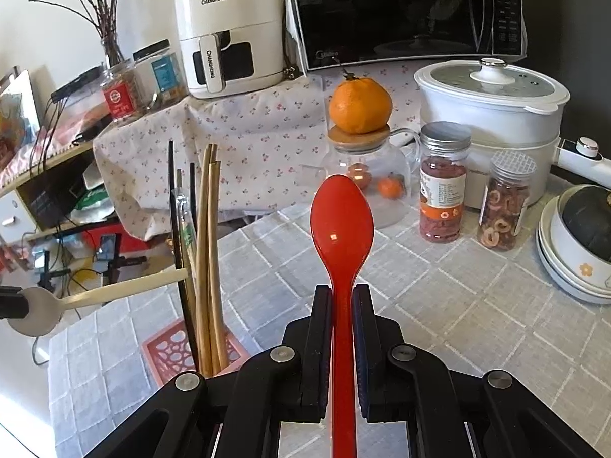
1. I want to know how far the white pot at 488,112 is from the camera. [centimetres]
32.4
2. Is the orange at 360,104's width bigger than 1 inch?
Yes.
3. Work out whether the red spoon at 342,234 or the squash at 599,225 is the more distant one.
squash
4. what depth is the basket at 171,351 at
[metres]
0.223
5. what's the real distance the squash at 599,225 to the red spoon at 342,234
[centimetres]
29.4
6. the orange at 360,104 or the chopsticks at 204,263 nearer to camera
chopsticks
